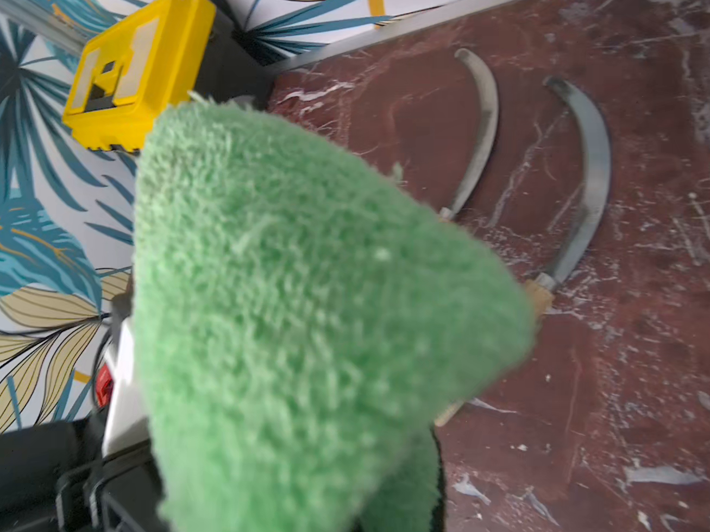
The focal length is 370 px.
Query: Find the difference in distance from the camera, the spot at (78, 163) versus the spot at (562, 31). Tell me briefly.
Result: Roughly 10.5 inches.
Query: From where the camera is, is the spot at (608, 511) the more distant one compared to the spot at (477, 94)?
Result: No
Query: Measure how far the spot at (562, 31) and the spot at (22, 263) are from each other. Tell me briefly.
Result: Roughly 32.2 inches.
